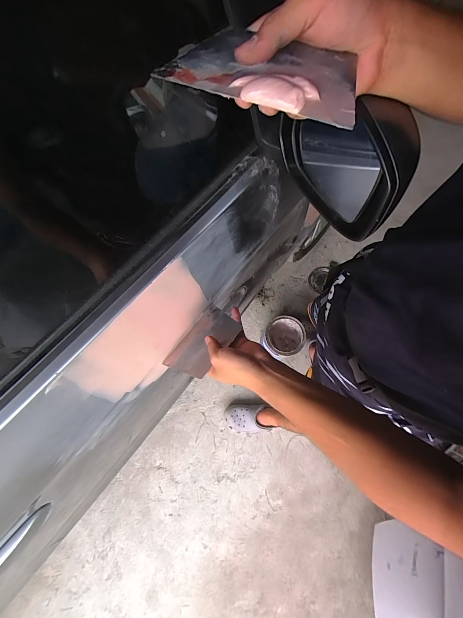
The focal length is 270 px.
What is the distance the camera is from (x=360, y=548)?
3.598 feet

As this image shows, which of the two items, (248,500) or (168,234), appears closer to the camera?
(168,234)

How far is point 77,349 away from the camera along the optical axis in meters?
0.325

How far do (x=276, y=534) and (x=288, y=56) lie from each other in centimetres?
143.7

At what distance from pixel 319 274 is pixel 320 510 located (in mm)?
1064

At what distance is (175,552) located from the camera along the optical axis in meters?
1.084

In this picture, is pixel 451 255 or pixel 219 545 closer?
pixel 451 255

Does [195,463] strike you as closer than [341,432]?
No

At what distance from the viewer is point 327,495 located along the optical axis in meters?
1.148

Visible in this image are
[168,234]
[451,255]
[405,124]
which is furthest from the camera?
[168,234]

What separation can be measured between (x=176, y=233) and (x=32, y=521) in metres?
0.488

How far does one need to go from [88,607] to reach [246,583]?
612mm

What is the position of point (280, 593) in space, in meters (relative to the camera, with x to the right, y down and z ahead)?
(0.191, 1.113, 1.059)

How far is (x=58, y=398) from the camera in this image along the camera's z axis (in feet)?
1.089

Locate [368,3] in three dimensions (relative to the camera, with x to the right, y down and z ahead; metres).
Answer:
(0.096, -0.214, 0.189)

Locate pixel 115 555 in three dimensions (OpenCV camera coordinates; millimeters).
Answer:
(-463, 982, 1076)

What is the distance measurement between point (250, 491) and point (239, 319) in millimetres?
1004

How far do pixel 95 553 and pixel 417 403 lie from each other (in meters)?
1.390

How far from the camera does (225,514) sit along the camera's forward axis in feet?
3.688

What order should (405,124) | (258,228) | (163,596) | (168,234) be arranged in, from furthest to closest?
(163,596)
(258,228)
(168,234)
(405,124)

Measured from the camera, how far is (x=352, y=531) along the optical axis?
111.2 cm

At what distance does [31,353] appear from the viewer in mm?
300

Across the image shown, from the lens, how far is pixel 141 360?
0.426 metres
